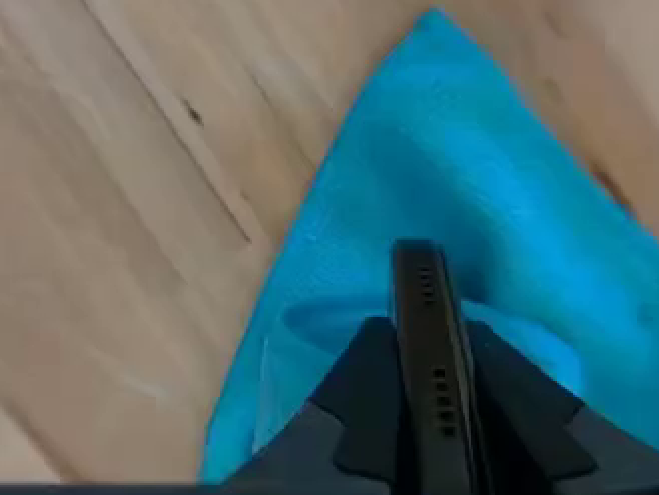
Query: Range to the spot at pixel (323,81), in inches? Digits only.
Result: 6.4
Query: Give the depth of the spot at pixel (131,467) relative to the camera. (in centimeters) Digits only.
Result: 19.8
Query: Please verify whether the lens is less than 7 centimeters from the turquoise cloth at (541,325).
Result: No
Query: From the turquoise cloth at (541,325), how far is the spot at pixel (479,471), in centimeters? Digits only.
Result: 9.8
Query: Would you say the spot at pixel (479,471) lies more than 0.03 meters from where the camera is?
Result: Yes
